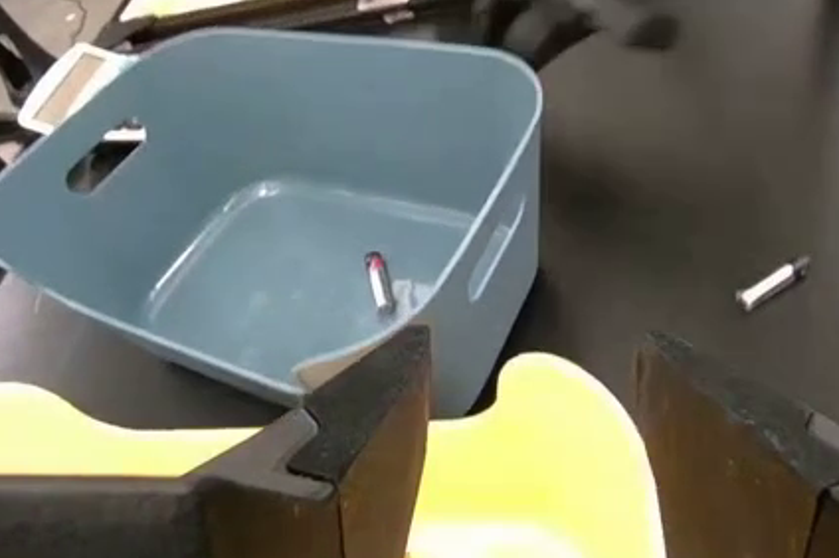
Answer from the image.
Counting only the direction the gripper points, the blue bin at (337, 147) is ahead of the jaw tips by 12.9 inches.
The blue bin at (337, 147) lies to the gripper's left.
